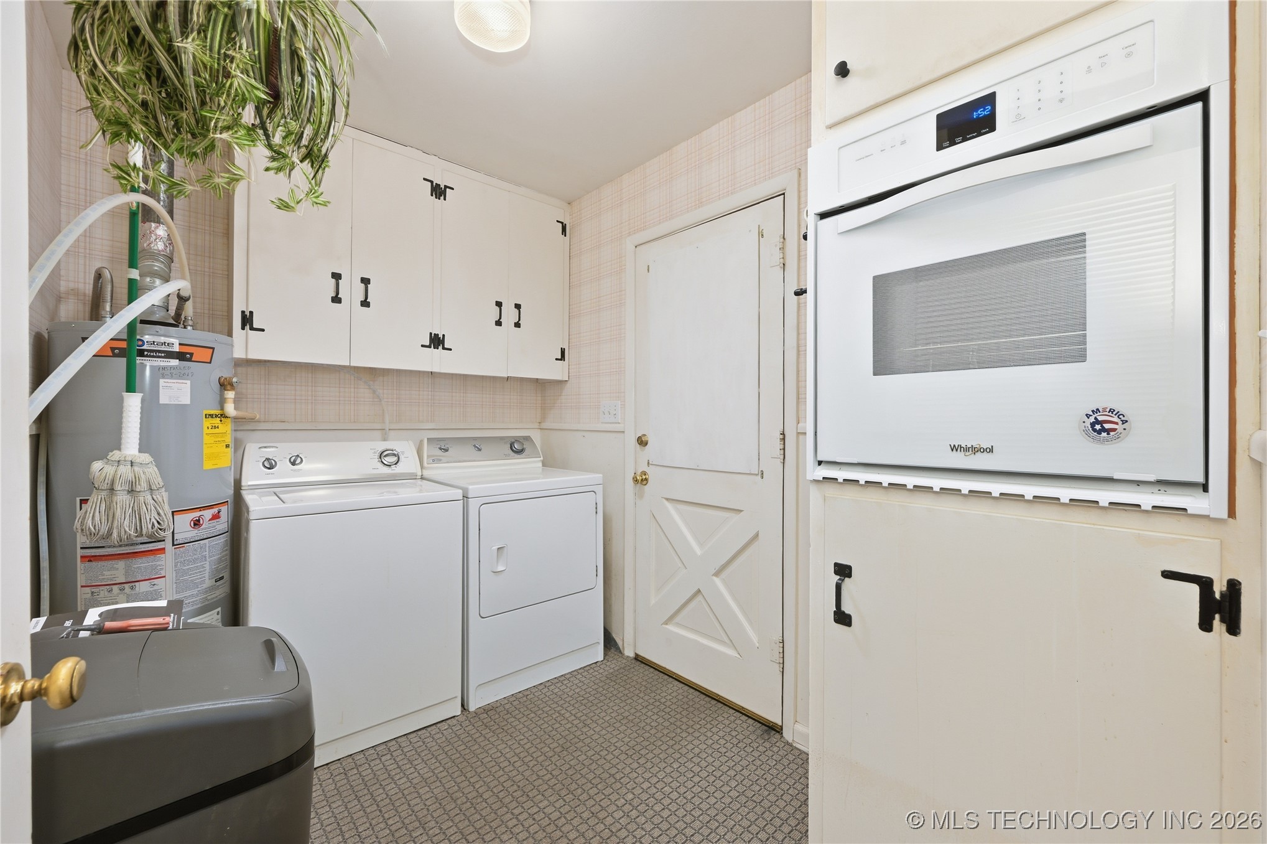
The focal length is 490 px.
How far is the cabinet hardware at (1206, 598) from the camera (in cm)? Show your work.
Endpoints: (1160, 575), (1241, 586)
Actual span ~ 11.4 cm
Span in the image = sqrt((1241 - 1160)**2 + (586 - 575)**2) = 82 px
Distance from the camera = focal length * actual span / span in the image = 490 * 11.4 / 82 = 68.1 cm
